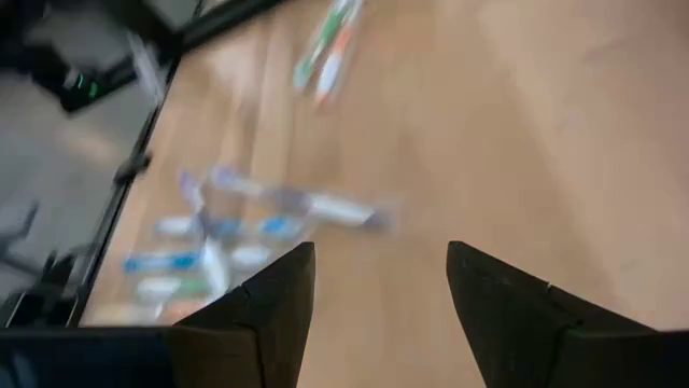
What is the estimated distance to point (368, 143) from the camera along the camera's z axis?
282 mm

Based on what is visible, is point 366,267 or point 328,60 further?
point 328,60

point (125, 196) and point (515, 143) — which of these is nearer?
point (515, 143)

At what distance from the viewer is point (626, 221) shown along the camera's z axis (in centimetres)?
17.5

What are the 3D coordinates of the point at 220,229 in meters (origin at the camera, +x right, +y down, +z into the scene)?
(-0.107, 0.029, 0.294)

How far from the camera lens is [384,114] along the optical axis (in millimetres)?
291

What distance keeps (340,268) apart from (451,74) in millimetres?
179

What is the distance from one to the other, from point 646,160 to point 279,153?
0.266m

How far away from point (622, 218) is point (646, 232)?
1.1cm

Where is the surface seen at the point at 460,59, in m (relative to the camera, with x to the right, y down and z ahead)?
(0.094, -0.112, 0.286)

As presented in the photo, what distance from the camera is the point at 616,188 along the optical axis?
185 millimetres

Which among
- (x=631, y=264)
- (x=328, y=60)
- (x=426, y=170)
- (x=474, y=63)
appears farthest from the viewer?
(x=328, y=60)

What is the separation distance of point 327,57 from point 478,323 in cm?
34.4

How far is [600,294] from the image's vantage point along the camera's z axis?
0.164 meters

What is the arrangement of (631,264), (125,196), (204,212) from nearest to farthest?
(631,264) < (204,212) < (125,196)

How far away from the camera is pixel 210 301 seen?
261 millimetres

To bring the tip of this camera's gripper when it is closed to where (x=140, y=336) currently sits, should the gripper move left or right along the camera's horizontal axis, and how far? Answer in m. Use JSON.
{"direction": "left", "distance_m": 0.031}

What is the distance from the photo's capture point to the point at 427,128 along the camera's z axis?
263mm

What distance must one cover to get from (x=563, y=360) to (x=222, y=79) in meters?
0.483

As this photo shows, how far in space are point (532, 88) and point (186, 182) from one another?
32.4 cm

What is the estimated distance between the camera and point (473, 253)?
93 mm

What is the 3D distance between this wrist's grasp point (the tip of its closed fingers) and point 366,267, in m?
0.120

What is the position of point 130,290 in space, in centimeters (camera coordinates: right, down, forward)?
(-19.8, 8.8, 31.6)

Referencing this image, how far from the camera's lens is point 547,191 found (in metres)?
0.200

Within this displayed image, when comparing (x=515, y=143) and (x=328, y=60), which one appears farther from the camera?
(x=328, y=60)

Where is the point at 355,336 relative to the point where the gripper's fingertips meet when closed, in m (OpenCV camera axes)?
(-0.005, 0.066, 0.097)

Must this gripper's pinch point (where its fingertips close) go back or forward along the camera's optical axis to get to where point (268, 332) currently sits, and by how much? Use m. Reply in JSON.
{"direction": "back", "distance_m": 0.046}
